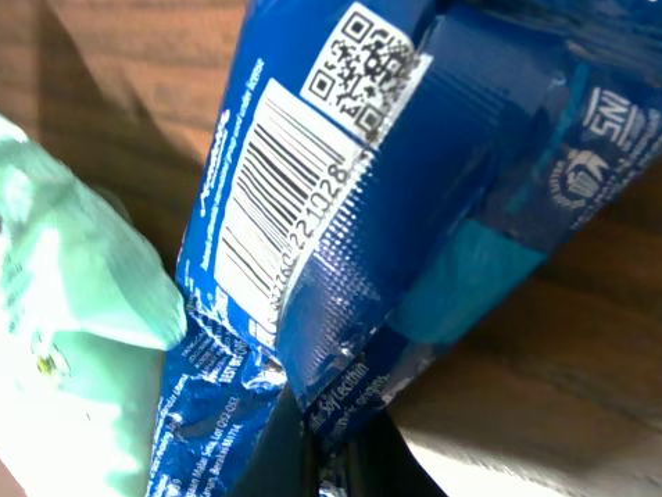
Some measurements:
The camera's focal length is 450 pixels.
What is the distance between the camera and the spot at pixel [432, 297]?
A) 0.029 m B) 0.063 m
B) 0.063 m
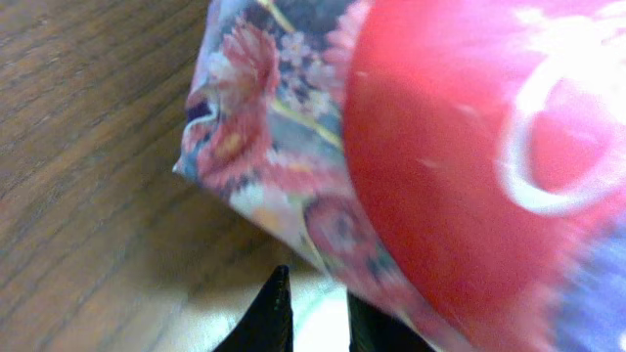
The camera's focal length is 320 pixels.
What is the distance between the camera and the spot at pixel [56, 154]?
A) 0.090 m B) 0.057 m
A) 0.090 m
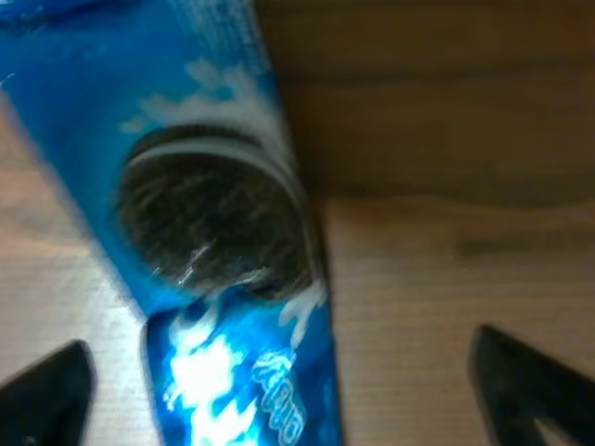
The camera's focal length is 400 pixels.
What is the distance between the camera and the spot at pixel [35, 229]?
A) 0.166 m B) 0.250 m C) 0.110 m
C) 0.110 m
